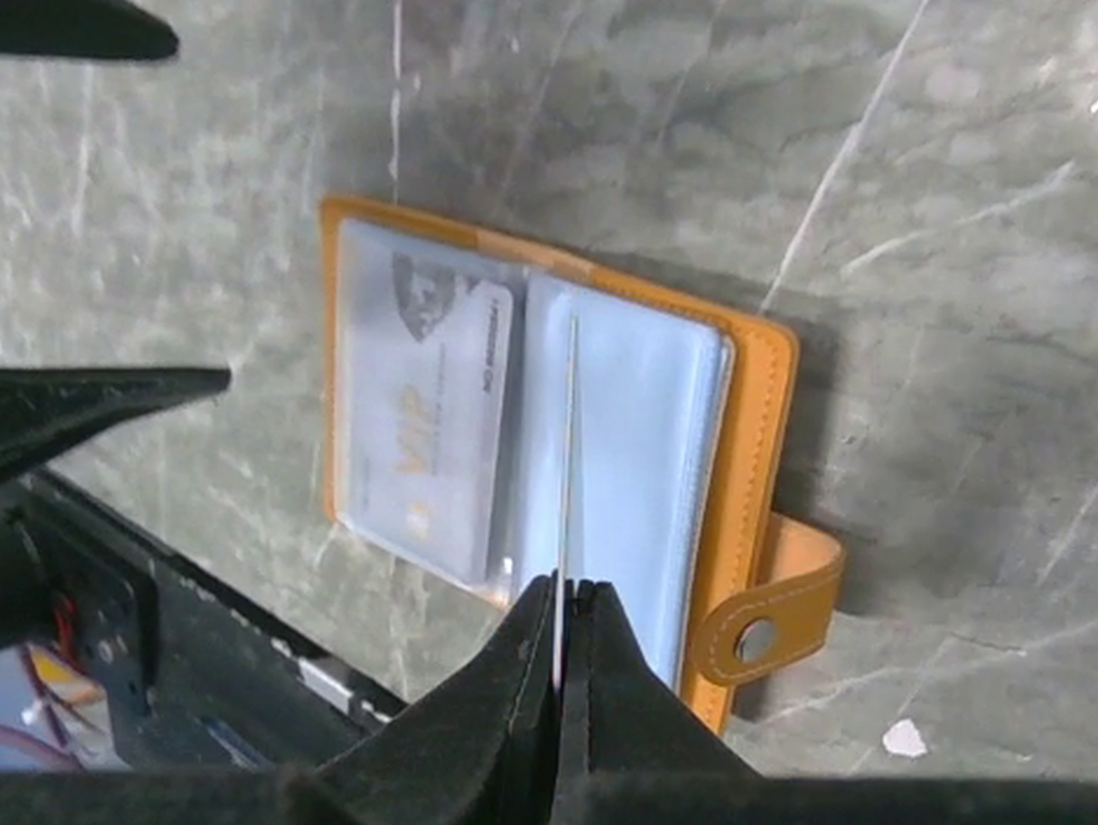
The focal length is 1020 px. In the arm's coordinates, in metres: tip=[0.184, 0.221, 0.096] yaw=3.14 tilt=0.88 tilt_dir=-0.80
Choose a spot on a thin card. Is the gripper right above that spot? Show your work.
Thin card: pixel (564, 475)
Going straight down, the gripper lands at: (856, 468)
Gap right in the picture: about -0.069 m
Gap up in the picture: about -0.011 m
Picture right, in the arm's axes = (cos(yaw), sin(yaw)) = (cos(3.14), sin(3.14)) = (-1.000, 0.002)
Picture up, in the arm's axes = (-sin(yaw), cos(yaw)) = (-0.002, -1.000)
Move = gap right * picture right + gap up * picture up = -0.069 * (-1.000, 0.002) + (-0.011) * (-0.002, -1.000) = (0.069, 0.011) m
Goal = tip + move = (0.184, 0.221) + (0.069, 0.011) = (0.253, 0.232) m
Distance to move = sqrt(0.069^2 + 0.011^2) = 0.070 m
Lined up (within 0.02 m)? 0.070 >= 0.02, so no
